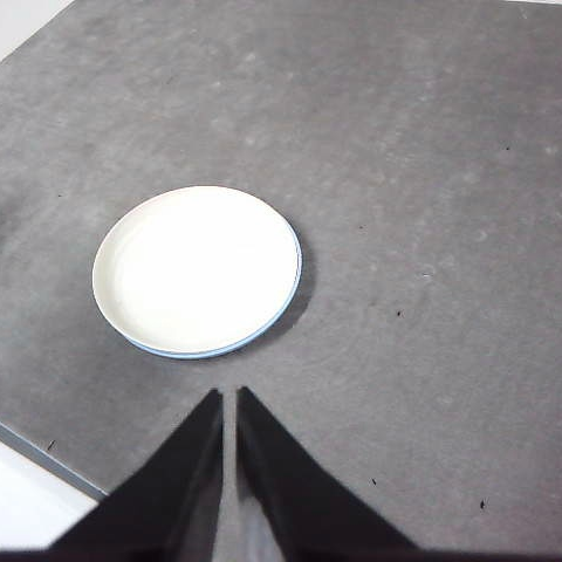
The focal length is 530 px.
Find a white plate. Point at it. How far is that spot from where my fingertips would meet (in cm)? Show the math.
Where the fingertips would meet: at (231, 405), depth: about 12.3 cm
White plate: at (198, 268), depth: about 53.5 cm
Ahead = object depth - fingertip depth = 53.5 - 12.3 = 41.2 cm
Right of the fingertips: about -3.0 cm
Down from the fingertips: about -4.0 cm
Straight-line distance = sqrt(ahead^2 + right^2 + down^2) = sqrt(41.2^2 + (-3.0)^2 + (-4.0)^2) = 41.5 cm
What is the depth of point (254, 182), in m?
0.608
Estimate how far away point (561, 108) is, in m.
0.578
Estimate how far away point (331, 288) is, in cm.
50.3
